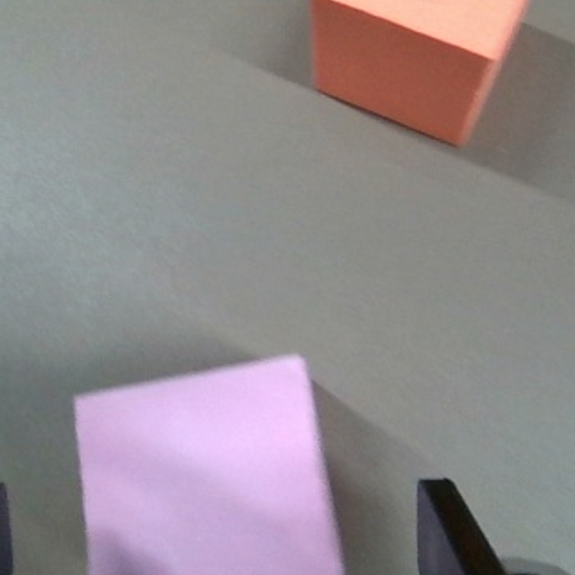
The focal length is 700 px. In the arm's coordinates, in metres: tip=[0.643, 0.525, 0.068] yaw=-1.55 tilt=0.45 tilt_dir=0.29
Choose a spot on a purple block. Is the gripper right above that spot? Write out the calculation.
Purple block: at (210, 520)
Going straight down, the gripper lands at: (218, 492)
Error right in the image ≈ -0.001 m
Error up in the image ≈ -0.007 m
Image right, in the arm's axes = (cos(yaw), sin(yaw)) = (cos(-1.55), sin(-1.55)) = (0.021, -1.000)
Image up, in the arm's axes = (-sin(yaw), cos(yaw)) = (1.000, 0.021)
Move = error right * image right + error up * image up = -0.001 * (0.021, -1.000) + (-0.007) * (1.000, 0.021) = (-0.007, 0.001) m
Goal = tip + move = (0.643, 0.525) + (-0.007, 0.001) = (0.636, 0.526) m
Distance to move = sqrt((-0.007)^2 + 0.001^2) = 0.007 m
Lined up (within 0.02 m)? 0.007 < 0.02, so yes
